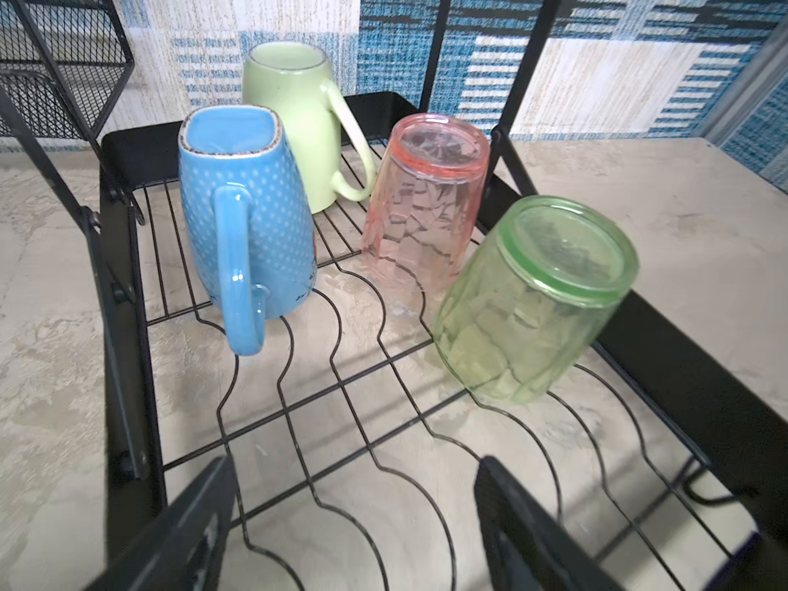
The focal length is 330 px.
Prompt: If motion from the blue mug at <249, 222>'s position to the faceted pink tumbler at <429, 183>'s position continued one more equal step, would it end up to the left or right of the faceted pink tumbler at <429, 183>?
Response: Right.

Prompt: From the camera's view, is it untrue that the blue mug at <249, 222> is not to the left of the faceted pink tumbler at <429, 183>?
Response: Yes.

